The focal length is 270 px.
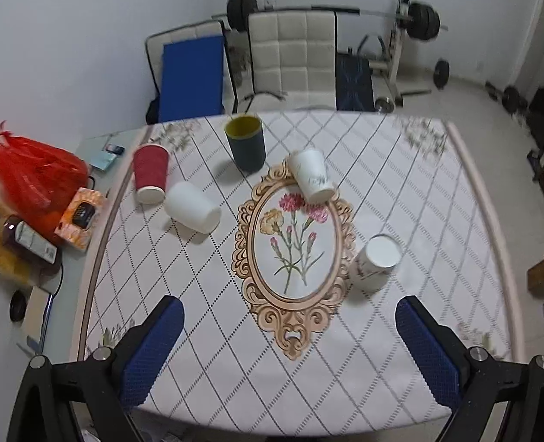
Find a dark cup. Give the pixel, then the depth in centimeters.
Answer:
[246, 142], 50.2 centimeters

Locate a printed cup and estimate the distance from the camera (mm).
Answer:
(312,181), 474 mm

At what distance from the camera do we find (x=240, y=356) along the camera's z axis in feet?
1.270

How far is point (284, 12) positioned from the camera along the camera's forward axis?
3.040 ft

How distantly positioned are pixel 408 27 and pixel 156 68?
5.839 feet

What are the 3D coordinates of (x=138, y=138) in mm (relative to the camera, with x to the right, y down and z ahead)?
(-403, -246, 699)

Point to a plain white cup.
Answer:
[192, 207]

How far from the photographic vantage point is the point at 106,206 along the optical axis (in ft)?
1.874

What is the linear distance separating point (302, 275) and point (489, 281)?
0.382 metres

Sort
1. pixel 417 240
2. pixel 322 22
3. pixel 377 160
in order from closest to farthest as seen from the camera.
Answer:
pixel 417 240, pixel 377 160, pixel 322 22

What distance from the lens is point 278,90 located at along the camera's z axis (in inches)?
49.09

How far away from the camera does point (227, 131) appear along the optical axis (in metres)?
0.512

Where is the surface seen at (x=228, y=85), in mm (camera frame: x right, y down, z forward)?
(-228, -680, 1203)

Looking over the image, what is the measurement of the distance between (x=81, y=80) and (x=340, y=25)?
2.024m

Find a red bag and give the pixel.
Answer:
(37, 175)

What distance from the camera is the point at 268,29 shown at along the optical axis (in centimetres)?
99.9

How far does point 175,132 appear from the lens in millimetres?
678

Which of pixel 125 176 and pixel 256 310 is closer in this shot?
pixel 256 310

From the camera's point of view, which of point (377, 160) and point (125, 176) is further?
point (125, 176)

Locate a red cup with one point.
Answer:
(150,173)

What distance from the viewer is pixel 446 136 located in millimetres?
577

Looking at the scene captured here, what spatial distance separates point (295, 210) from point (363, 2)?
216.2 cm
